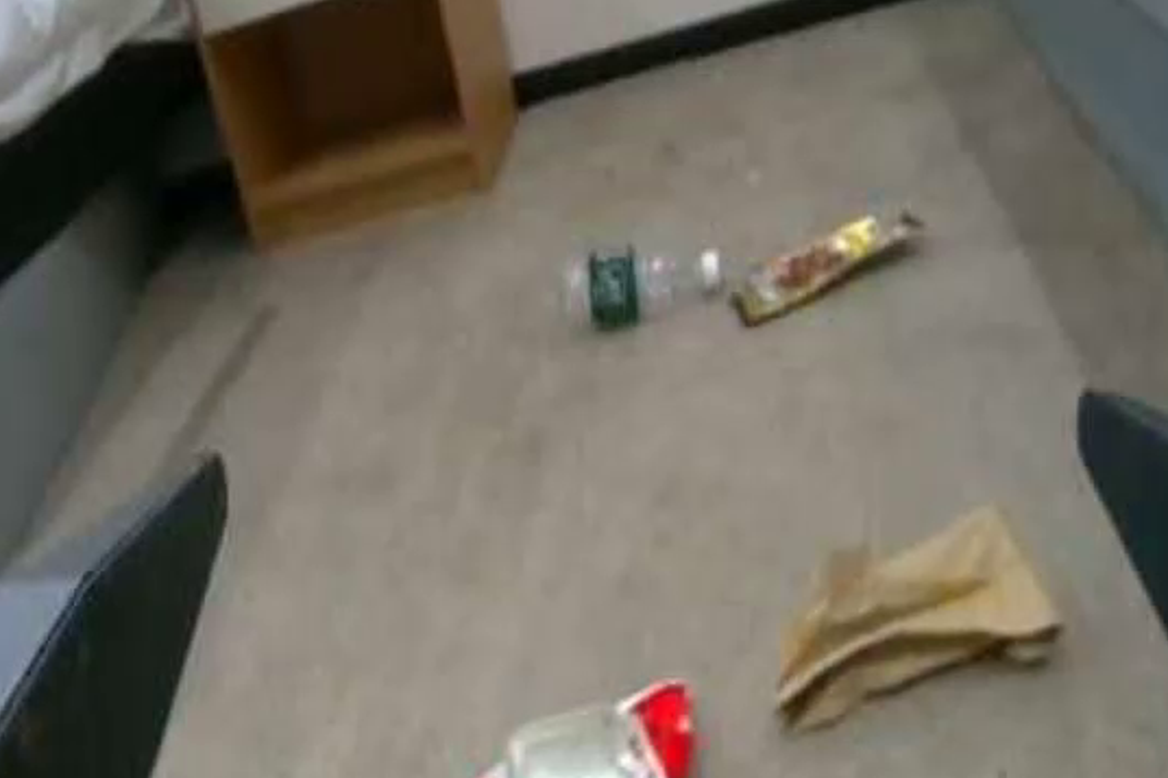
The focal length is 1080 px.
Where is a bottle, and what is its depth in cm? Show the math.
Position in the image: (617, 286)
Opposite edges: (563, 288), (722, 288)
Apparent size = 722 − 563 = 159 px
Physical size ≈ 18.0 cm
Depth = focal length × physical size ÷ apparent size = 1080 × 18.0 ÷ 159 = 122.3 cm
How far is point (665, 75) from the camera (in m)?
1.879
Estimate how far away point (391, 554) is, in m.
0.997
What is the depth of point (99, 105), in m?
1.517
